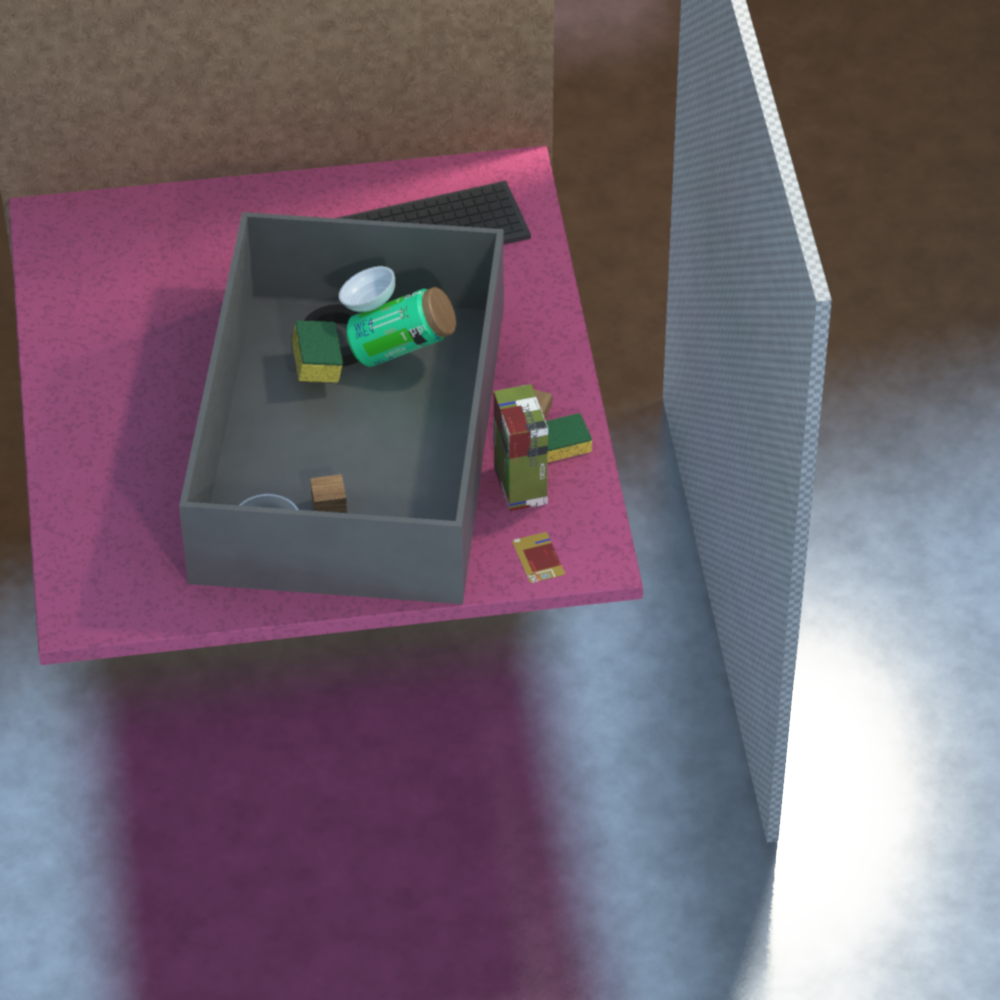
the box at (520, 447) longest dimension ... 0.2 meters
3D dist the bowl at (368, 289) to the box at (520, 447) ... 0.4 meters
